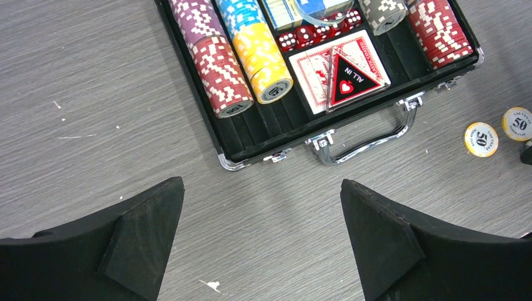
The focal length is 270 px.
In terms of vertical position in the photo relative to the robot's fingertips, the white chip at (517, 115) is further up.
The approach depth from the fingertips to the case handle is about 9 centimeters.
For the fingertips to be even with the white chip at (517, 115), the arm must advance 15 centimeters.
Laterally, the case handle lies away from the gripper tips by 6 centimeters to the right.
